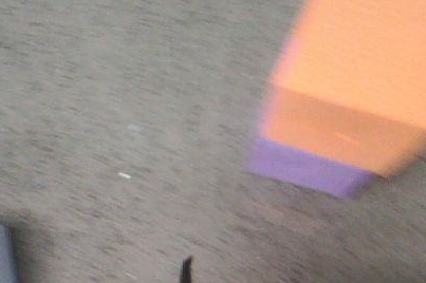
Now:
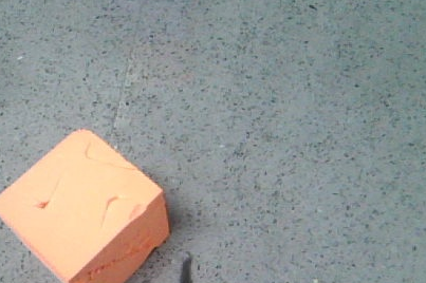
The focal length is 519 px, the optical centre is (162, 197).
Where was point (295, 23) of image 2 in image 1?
out of view
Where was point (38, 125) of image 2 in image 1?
out of view
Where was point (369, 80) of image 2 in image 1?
out of view
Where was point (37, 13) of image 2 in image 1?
[155, 207]
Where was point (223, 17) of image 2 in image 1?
[395, 260]
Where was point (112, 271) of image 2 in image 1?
out of view
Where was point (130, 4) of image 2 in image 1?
[273, 215]
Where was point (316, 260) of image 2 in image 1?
out of view
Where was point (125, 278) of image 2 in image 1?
out of view
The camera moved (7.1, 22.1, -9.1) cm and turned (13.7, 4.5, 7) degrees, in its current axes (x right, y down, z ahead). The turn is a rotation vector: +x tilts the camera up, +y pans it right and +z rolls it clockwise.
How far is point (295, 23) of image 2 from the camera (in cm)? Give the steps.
Same point in image 1: out of view, so can't triangulate
Depth by eye: about 37.2 cm
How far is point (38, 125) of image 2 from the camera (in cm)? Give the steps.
Same point in image 1: out of view, so can't triangulate
Depth by eye: about 34.8 cm
